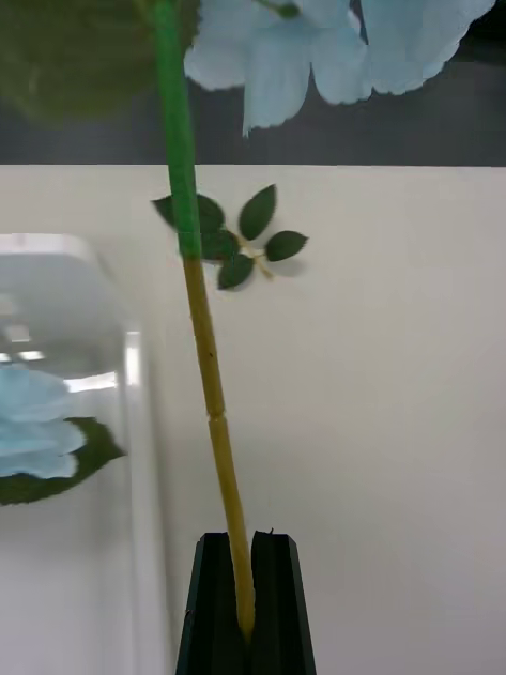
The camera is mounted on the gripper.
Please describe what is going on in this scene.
A dark gripper is holding a long stem that is green at one end and yellowish-brown at the other. A small sprig of green leaves lies on a pale surface, and a whitish tray on the left holds a light blue flower with a green leaf. More light blue petals are visible at the top.
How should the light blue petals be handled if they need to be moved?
Hold the flower by its stem where possible and avoid squeezing or pulling the petals.
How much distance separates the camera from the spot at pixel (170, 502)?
About 12.3 inches.
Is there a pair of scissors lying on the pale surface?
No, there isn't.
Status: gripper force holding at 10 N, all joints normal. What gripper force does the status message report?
The status message reports a gripper force of 10 N.
